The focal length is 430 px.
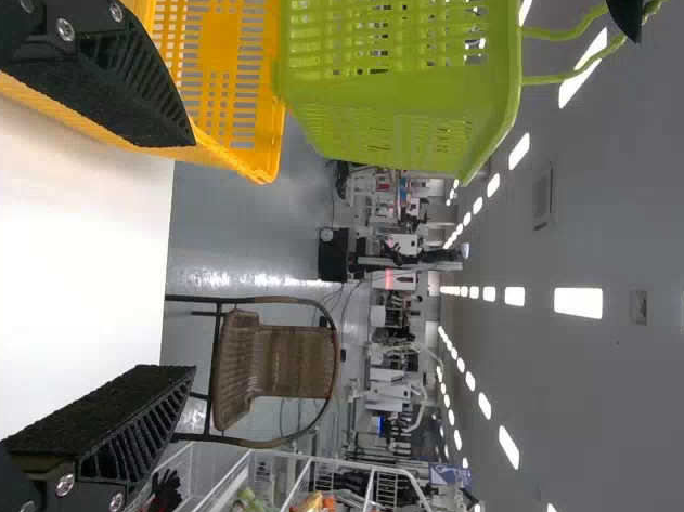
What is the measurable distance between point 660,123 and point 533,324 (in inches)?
127.49

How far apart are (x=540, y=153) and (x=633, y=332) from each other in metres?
3.177

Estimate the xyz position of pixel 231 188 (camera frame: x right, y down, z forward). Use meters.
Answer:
(-0.634, -0.388, 2.461)

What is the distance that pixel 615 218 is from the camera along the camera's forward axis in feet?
11.760

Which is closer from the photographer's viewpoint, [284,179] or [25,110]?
[25,110]

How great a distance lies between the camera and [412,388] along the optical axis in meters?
7.507

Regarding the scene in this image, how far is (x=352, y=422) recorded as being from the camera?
801.9cm

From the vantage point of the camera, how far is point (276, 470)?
11.139ft

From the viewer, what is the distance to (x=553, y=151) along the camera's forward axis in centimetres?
518.7

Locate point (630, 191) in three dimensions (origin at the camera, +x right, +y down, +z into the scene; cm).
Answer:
(230.9, -52.3, 336.5)

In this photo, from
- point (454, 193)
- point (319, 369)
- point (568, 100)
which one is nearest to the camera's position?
point (319, 369)

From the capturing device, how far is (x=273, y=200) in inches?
124.56

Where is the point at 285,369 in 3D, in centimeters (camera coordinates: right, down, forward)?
(-24.6, 49.9, 187.5)

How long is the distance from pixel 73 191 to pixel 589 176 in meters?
4.626

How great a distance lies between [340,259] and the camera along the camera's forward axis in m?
4.592

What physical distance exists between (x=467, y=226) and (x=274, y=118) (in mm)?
8356

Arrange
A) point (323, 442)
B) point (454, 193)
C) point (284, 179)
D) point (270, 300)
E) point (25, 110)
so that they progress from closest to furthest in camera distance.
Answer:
point (25, 110), point (270, 300), point (284, 179), point (323, 442), point (454, 193)

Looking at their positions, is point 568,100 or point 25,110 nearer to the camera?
point 25,110

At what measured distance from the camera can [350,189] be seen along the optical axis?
626.7 centimetres

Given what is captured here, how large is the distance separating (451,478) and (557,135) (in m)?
4.984

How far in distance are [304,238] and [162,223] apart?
134.02 inches

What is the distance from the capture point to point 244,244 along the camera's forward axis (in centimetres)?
266.4

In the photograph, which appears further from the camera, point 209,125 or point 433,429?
point 433,429
